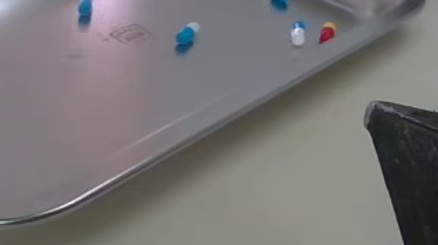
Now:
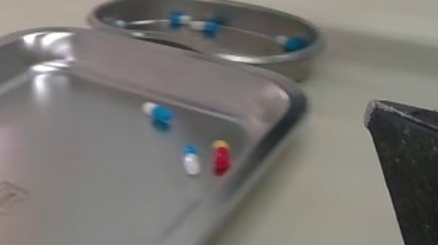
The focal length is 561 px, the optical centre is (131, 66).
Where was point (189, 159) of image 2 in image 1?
[297, 33]
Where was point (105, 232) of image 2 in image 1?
[210, 74]
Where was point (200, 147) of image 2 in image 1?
[310, 25]
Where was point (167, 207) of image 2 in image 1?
[268, 65]
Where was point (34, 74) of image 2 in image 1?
out of view
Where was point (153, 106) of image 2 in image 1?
out of view
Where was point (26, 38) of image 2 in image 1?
out of view
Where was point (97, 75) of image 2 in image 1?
out of view
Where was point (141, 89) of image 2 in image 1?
out of view
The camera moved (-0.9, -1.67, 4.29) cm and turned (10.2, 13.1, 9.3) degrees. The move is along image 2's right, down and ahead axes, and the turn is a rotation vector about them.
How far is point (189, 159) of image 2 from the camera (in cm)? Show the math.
Match in image 1: (297, 33)
Lens distortion: small
Corrected for the turn = (297, 33) rotated by (-10.2, -13.1, -9.3) degrees = (165, 117)
Disparity in y = 117 - 159 = -42 px
Pixels from centre = 117 - 66 = 51 px
Depth = (focal length · move down - pixels from centre · move ahead) / disparity = (561 · (-1.67) - 51 · 4.29) / (-42) = (-936.87 - 218.79) / (-42) = -1155.66 / (-42) = 27.5 cm
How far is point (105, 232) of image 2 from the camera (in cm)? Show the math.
Match in image 1: (210, 74)
Lens distortion: small
Corrected for the turn = (210, 74) rotated by (-10.2, -13.1, -9.3) degrees = (90, 172)
Disparity in y = 172 - 232 = -60 px
Pixels from centre = 172 - 66 = 106 px
Depth = (focal length · move down - pixels from centre · move ahead) / disparity = (561 · (-1.67) - 106 · 4.29) / (-60) = (-936.87 - 454.74) / (-60) = -1391.61 / (-60) = 23.2 cm
